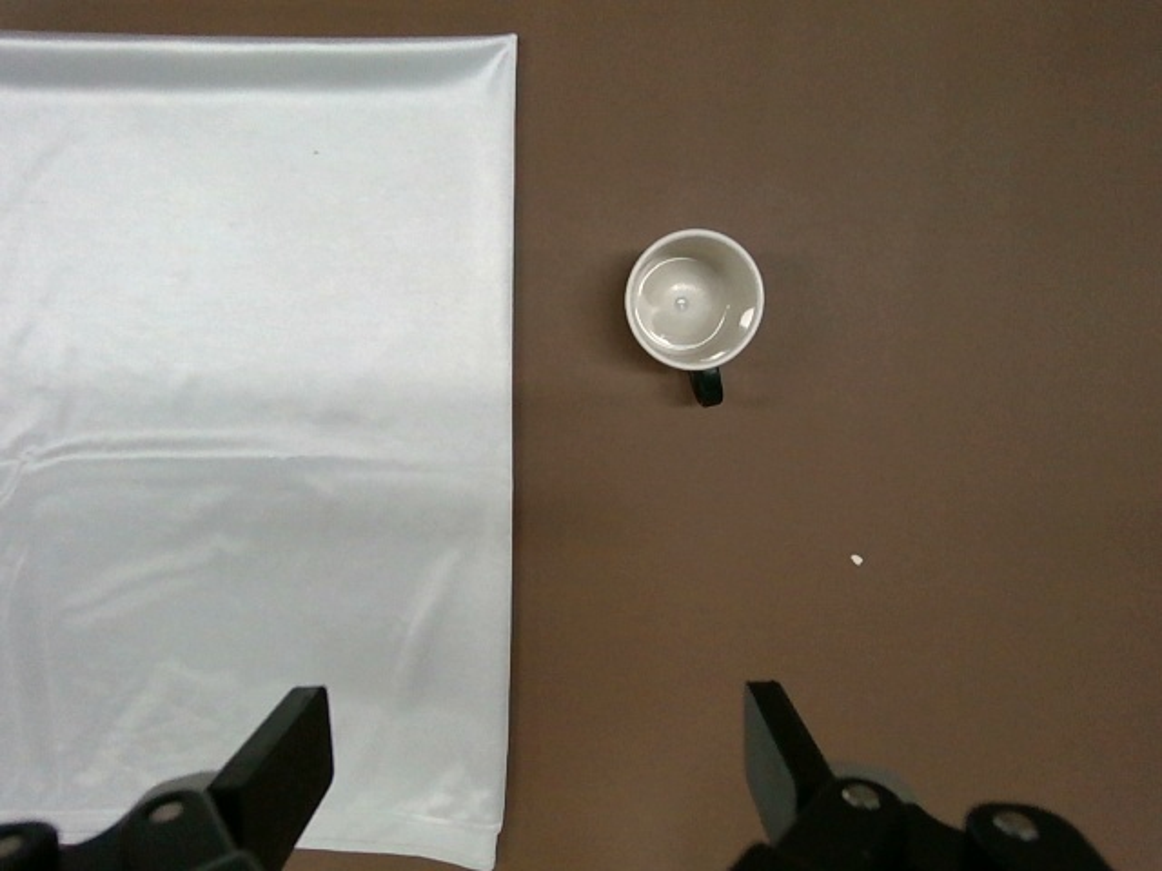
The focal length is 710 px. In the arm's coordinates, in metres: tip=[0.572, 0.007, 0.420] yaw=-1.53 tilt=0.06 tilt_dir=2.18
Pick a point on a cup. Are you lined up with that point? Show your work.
Cup: at (696, 282)
Where the gripper would land: (592, 435)
Gap right in the image ~ 0.084 m
Gap up in the image ~ 0.123 m
Image right, in the arm's axes = (cos(yaw), sin(yaw)) = (cos(-1.53), sin(-1.53)) = (0.041, -0.999)
Image up, in the arm's axes = (-sin(yaw), cos(yaw)) = (0.999, 0.041)
Move = gap right * image right + gap up * image up = 0.084 * (0.041, -0.999) + 0.123 * (0.999, 0.041) = (0.126, -0.079) m
Target = tip + move = (0.572, 0.007) + (0.126, -0.079) = (0.698, -0.072) m
Length of the move = sqrt(0.126**2 + (-0.079)**2) = 0.149 m
Lined up (within 0.02 m)? 0.149 >= 0.02, so no
